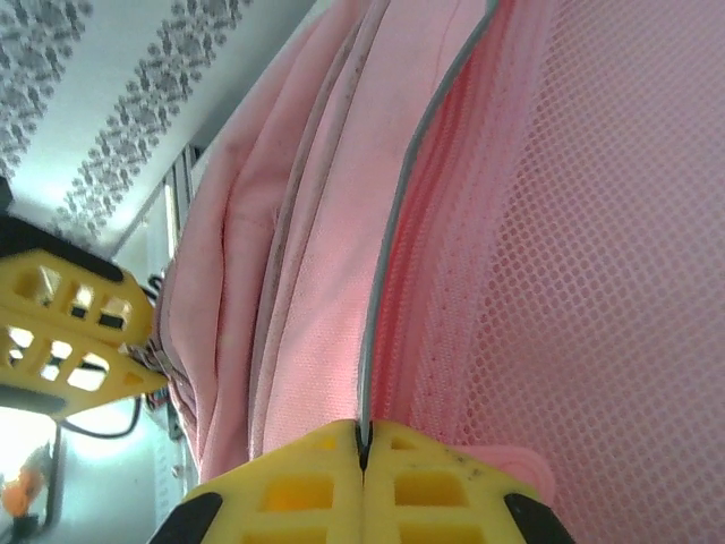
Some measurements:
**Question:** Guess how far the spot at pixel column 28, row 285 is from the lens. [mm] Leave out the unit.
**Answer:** 132

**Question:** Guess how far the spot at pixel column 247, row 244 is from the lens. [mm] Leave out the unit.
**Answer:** 150

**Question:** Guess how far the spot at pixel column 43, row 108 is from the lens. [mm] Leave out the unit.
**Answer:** 556

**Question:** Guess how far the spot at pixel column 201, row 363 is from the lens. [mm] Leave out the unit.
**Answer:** 137

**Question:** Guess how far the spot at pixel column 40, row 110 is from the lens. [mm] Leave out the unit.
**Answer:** 557

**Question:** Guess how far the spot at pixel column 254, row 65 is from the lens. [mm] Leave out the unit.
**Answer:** 596

